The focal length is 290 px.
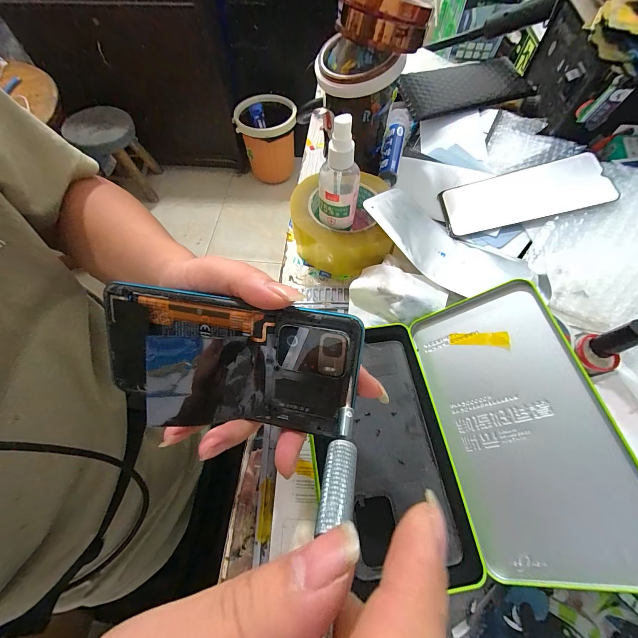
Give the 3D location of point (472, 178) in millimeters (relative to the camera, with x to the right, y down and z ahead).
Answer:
(182, -167, 349)

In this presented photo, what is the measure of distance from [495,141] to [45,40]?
5.739ft

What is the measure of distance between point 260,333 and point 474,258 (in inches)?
9.89

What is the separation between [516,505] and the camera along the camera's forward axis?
20.1 centimetres

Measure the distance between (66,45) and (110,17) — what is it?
0.813 ft

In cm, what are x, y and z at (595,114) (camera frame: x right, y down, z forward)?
(31.2, -23.0, 33.1)

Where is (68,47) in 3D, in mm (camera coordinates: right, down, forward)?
(-991, -1076, 1164)

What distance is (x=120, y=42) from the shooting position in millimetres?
1177

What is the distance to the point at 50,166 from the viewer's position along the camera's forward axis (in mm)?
255

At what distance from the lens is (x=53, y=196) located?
0.862 ft

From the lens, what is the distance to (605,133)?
34.9cm

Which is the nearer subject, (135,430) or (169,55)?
(135,430)

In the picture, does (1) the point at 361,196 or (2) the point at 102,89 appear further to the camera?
(2) the point at 102,89

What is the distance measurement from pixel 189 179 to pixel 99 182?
4.994ft

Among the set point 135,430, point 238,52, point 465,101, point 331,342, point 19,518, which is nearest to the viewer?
point 331,342

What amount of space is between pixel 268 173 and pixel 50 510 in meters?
1.416

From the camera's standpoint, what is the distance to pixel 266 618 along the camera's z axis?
0.234 ft

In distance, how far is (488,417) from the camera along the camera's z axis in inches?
8.84

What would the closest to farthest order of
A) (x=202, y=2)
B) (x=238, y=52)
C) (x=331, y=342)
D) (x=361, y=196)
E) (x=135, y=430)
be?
1. (x=331, y=342)
2. (x=135, y=430)
3. (x=361, y=196)
4. (x=202, y=2)
5. (x=238, y=52)

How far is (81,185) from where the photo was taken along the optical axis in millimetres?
280

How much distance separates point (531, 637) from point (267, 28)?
1578 mm

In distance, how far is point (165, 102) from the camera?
1328 mm

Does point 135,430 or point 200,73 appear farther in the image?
point 200,73
